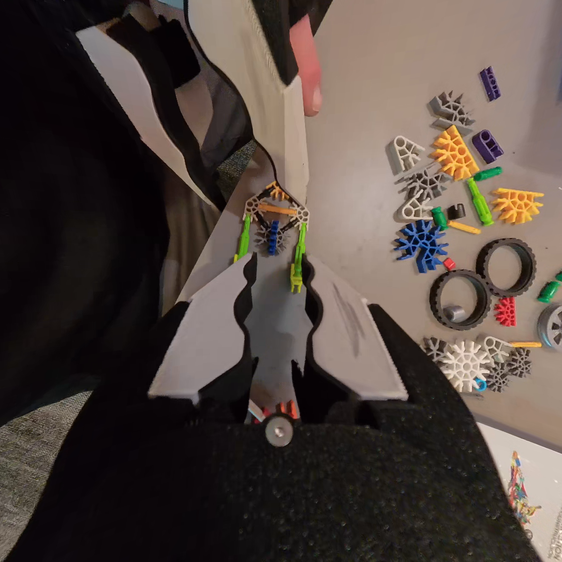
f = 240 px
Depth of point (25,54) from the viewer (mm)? 129 millimeters
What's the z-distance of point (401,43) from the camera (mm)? 169 millimeters
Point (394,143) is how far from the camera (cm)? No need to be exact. 16 centimeters
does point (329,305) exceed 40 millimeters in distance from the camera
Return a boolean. True
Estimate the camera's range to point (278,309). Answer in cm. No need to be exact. 17 centimeters
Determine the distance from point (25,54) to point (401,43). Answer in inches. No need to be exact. 9 inches
